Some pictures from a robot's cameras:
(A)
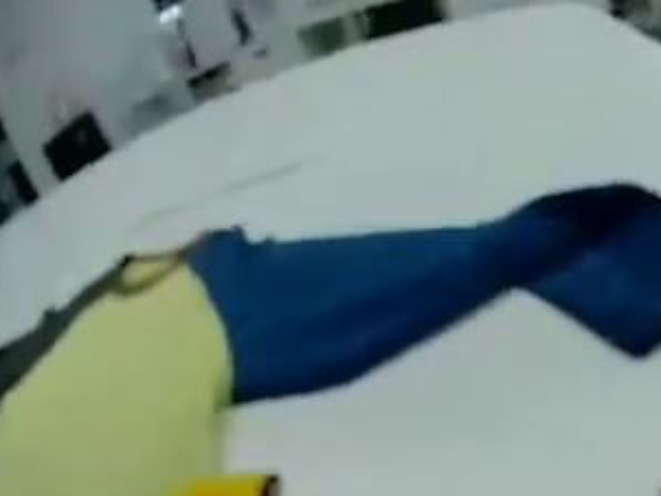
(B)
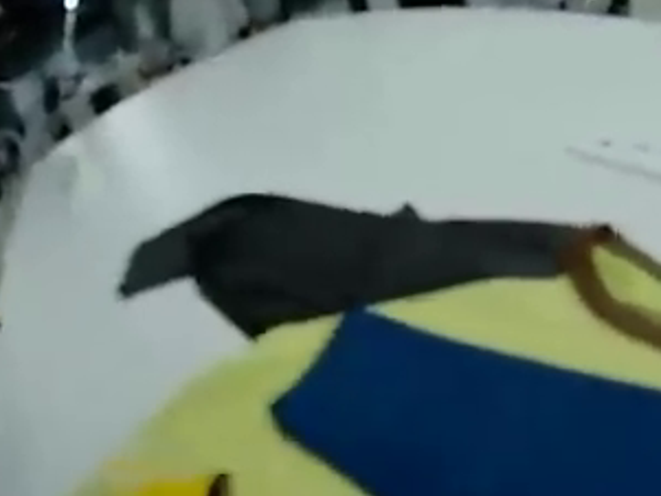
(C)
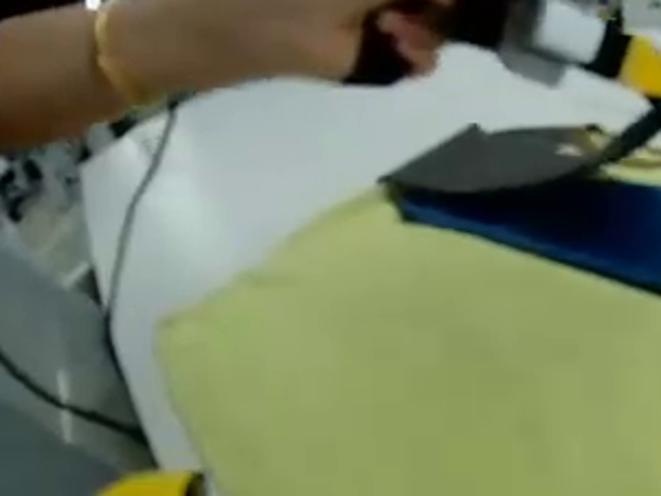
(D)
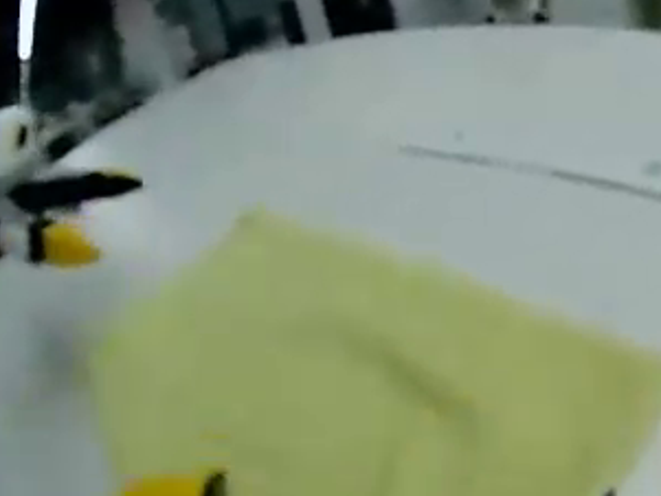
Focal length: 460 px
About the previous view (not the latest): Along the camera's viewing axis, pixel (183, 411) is 0.27 m out.
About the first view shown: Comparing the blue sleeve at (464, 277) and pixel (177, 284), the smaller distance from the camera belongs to the blue sleeve at (464, 277).
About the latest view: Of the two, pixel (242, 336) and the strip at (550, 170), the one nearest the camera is pixel (242, 336).
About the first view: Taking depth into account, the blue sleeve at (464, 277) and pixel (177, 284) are 0.26 m apart.
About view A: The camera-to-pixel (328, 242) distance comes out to 0.34 m.
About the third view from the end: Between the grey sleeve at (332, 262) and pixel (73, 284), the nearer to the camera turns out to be the grey sleeve at (332, 262).
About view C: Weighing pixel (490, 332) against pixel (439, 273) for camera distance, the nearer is pixel (490, 332).
